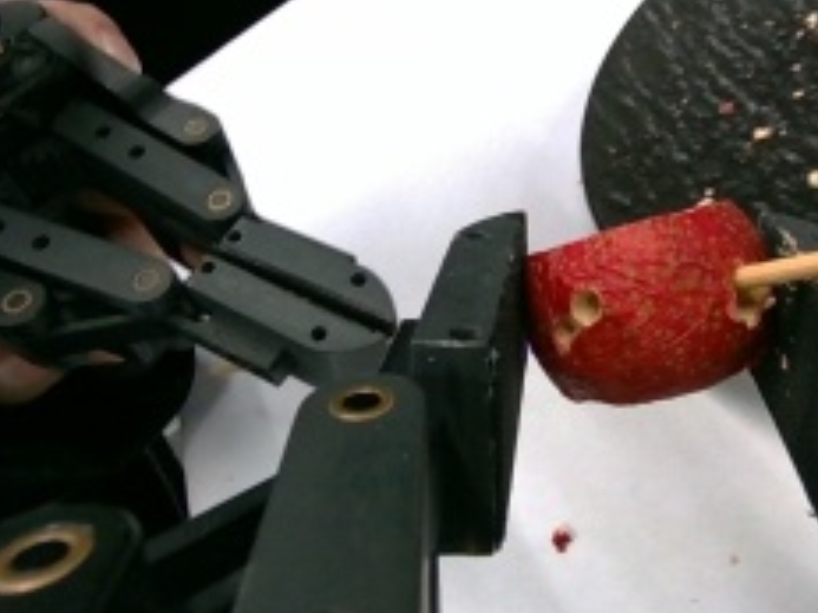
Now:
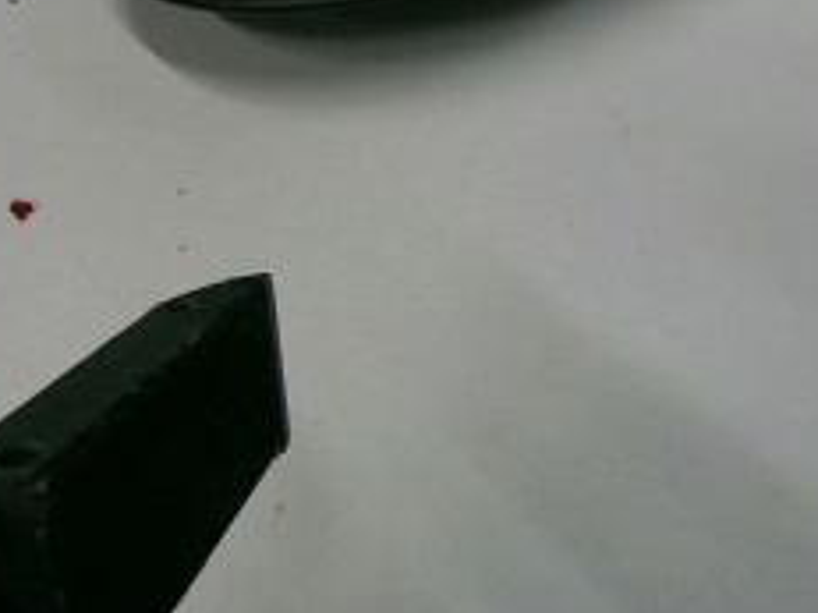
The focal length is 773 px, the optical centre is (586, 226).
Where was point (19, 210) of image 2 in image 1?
[560, 541]
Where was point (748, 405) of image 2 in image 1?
out of view
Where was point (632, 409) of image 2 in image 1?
out of view
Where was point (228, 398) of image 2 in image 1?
on the gripper
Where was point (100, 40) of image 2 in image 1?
hidden
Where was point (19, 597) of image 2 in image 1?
on the gripper
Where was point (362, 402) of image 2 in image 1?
out of view
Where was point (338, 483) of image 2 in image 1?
out of view
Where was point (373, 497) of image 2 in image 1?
out of view
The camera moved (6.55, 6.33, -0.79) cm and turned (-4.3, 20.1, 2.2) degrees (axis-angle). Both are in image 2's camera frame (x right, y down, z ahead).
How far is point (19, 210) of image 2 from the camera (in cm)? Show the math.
Match in image 1: (560, 541)
Lens distortion: small
Corrected for the turn = (560, 541) rotated by (4.3, -20.1, -2.2) degrees = (290, 501)
Disparity in y = 501 - 210 = 291 px
Pixels from centre = 501 - 226 = 275 px
Depth = (focal length * move down - pixels from centre * move ahead) / disparity = (773 * 6.33 - 275 * (-0.79)) / 291 = (4893.09 - (-217.25)) / 291 = 5110.34 / 291 = 17.6 cm
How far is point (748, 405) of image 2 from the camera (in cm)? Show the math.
Match in image 1: out of view, so can't triangulate
Depth ≈ 12.0 cm
